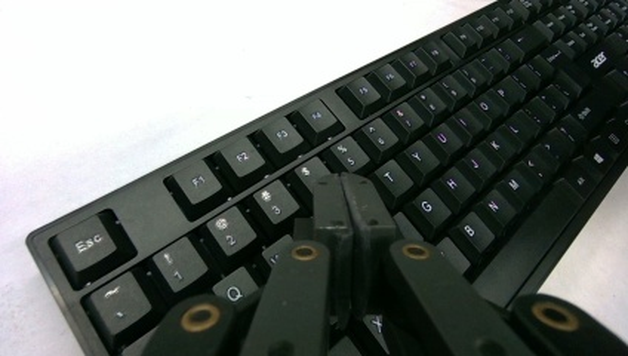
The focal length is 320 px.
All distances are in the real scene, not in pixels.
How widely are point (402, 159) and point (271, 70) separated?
0.09 meters

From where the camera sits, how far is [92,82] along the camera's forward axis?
14.8 centimetres

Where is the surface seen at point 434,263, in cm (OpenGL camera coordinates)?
(2.5, -1.7, -6.5)

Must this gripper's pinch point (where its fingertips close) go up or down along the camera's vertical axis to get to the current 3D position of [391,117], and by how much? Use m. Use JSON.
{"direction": "up", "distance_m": 0.036}

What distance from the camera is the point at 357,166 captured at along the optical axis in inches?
5.22

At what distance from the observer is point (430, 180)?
5.68 inches

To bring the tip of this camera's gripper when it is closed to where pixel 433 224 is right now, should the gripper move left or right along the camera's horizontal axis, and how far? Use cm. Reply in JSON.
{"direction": "right", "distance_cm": 3.8}

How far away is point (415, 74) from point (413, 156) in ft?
0.16

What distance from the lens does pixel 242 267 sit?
0.11 m

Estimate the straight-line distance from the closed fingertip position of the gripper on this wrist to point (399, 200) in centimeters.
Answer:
3.2

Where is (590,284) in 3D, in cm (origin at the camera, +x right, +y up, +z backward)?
(13.7, -5.2, -15.8)

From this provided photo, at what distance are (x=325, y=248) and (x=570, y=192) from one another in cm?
15.1

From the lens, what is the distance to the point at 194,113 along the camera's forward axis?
15.3 cm

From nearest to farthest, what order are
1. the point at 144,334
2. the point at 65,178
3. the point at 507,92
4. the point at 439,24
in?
the point at 144,334 → the point at 65,178 → the point at 507,92 → the point at 439,24

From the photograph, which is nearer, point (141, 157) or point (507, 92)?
point (141, 157)

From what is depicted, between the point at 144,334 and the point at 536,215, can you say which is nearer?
the point at 144,334

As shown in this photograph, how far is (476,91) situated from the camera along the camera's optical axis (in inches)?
6.80

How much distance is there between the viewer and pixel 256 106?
0.534 ft

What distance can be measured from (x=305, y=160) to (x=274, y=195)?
21mm

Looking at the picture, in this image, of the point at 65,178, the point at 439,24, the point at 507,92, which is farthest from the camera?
the point at 439,24

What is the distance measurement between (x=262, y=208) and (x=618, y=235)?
0.646 ft

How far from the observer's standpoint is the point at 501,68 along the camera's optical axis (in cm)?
18.4

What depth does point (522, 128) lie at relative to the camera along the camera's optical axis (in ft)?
0.55

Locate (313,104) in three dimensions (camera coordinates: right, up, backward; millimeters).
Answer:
(0, 32, -142)

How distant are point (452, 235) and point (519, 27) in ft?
0.56

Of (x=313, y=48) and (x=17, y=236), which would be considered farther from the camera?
(x=313, y=48)

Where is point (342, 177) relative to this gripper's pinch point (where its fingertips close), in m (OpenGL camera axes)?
(-0.001, 0.008, 0.013)
